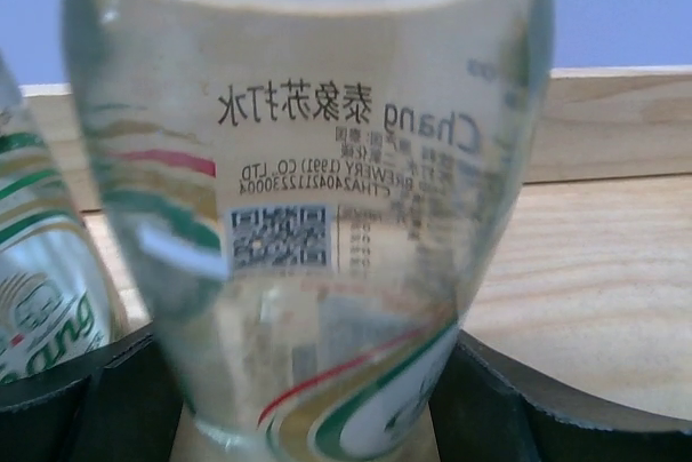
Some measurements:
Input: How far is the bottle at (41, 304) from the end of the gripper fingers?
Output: 79 millimeters.
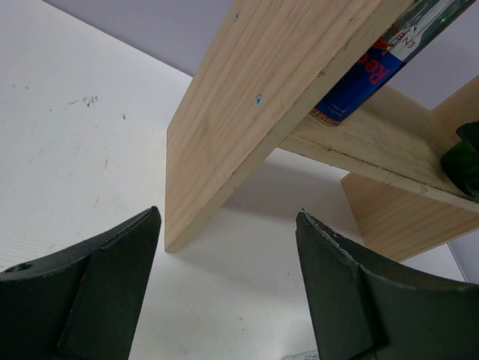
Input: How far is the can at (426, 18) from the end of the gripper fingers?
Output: 166 millimeters.
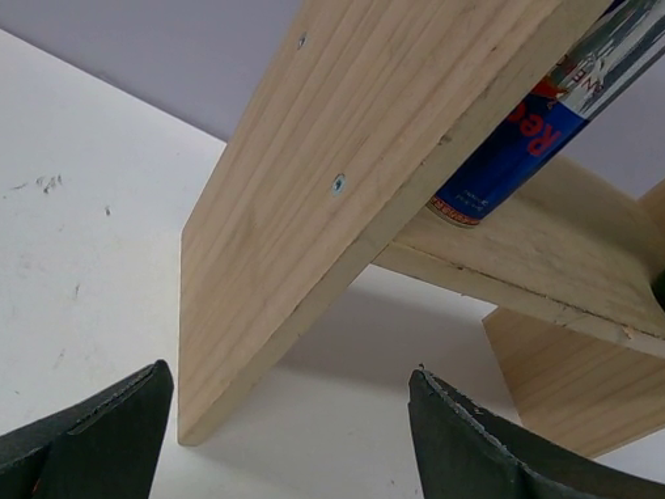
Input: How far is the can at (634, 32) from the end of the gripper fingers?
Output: 168 millimeters.
